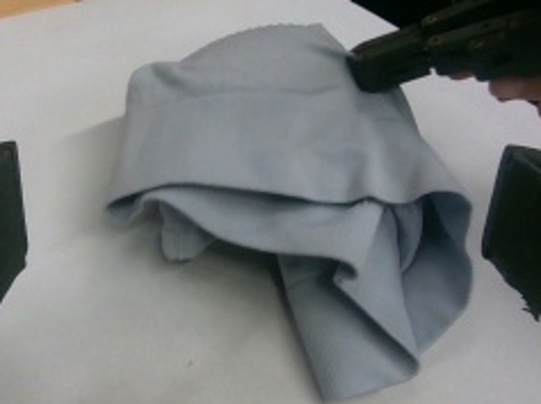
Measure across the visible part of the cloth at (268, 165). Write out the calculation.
True size ≈ 21.8 cm
Edge pixels: (150, 64), (452, 321)
Size in pixels = √((452 - 150)² + (321 - 64)²) = 397 px
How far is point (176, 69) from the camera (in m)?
0.278
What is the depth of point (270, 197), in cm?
23.9
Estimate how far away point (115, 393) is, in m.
0.217
